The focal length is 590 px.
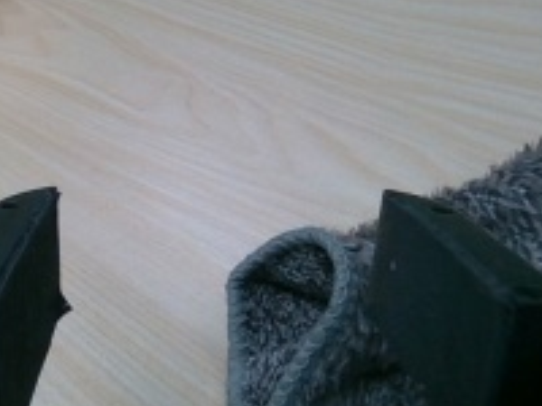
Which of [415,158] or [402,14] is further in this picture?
[402,14]

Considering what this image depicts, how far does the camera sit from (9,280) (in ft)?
0.223

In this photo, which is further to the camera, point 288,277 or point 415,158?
point 415,158

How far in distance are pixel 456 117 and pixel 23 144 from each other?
169 mm

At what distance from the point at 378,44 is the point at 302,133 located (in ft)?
0.209

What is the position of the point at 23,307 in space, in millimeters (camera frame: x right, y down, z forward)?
(-33, 14, 74)

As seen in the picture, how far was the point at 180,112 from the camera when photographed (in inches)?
9.43

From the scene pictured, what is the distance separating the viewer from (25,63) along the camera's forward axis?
0.270 meters

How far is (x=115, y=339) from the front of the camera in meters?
0.172

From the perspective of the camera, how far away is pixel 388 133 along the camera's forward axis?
0.226 meters

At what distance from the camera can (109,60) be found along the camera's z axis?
267 millimetres

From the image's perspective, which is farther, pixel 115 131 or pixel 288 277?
pixel 115 131

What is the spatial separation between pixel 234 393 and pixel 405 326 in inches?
2.76

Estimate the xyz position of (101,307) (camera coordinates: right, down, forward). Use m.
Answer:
(-0.053, 0.033, 0.179)

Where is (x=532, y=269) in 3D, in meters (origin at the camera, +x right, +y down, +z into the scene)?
(0.032, 0.008, 0.080)

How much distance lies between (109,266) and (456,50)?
0.549 ft

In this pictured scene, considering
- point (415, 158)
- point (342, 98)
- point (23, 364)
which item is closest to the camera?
point (23, 364)

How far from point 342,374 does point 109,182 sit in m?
0.116

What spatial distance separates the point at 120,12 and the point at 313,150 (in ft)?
0.469

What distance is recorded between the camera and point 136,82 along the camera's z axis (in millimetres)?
255

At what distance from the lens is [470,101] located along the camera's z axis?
0.236 m

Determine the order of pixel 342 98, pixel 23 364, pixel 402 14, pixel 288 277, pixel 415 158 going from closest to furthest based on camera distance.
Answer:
pixel 23 364
pixel 288 277
pixel 415 158
pixel 342 98
pixel 402 14

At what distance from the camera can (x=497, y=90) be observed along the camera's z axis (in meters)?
0.239
